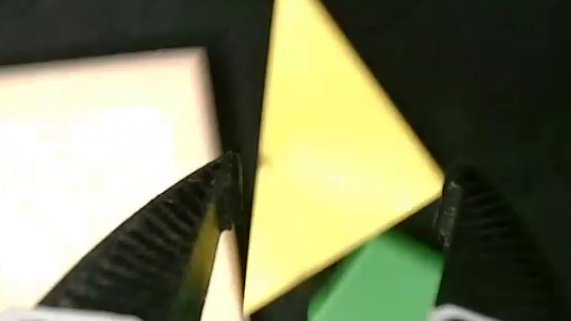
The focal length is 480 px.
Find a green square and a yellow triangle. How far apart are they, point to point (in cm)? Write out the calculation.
Green square: at (375, 304), depth ≈ 14.6 cm
Yellow triangle: at (344, 171), depth ≈ 13.5 cm
Gap in the image plane ≈ 4.3 cm
Depth gap = 14.6 - 13.5 = 1.1 cm
Distance = sqrt(gap in the image plane^2 + depth gap^2) = sqrt(4.3^2 + 1.1^2) = 4.4 cm
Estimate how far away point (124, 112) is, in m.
0.133
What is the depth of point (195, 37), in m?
0.124
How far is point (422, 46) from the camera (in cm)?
12.1
